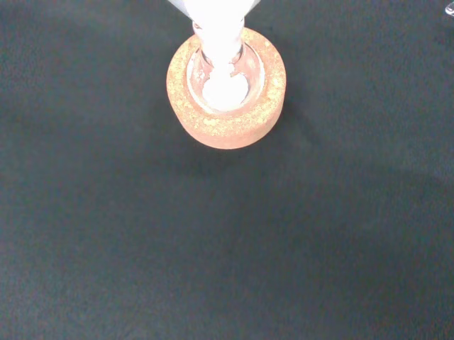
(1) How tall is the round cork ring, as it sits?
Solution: It's 30 millimetres tall.
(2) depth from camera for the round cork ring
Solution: That's 275 millimetres.
